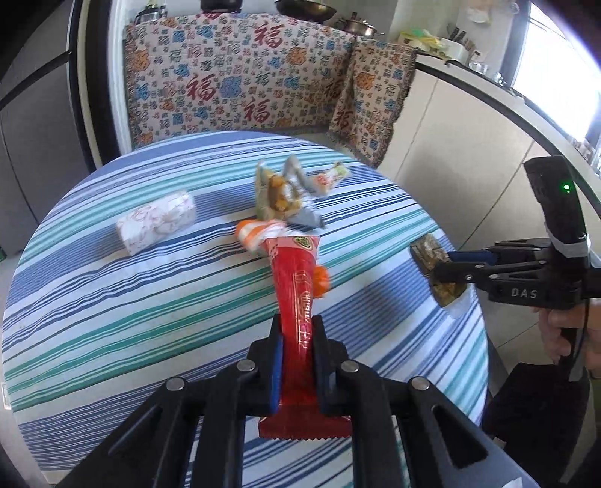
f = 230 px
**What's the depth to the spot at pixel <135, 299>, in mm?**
Roughly 169 mm from the viewpoint.

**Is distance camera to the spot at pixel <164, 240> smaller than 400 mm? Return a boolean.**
True

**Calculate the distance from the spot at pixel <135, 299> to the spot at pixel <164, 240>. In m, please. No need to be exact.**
Close to 0.07 m.

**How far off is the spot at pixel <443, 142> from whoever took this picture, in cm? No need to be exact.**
The depth is 63 cm.

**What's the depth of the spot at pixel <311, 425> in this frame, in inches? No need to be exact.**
Looks like 3 in.

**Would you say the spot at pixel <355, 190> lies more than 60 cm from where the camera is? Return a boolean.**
False

